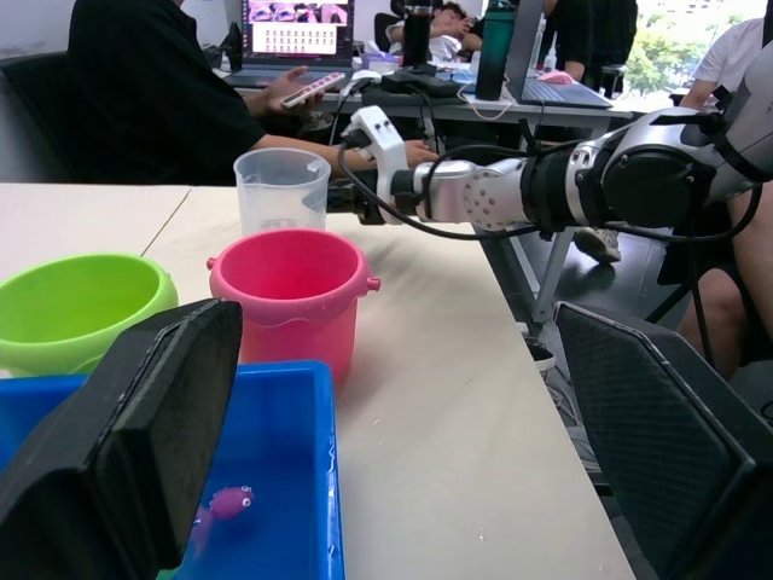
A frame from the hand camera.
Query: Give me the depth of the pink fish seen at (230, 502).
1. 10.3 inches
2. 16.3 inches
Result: 1. 10.3 inches
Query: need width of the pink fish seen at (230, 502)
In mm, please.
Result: 16 millimeters
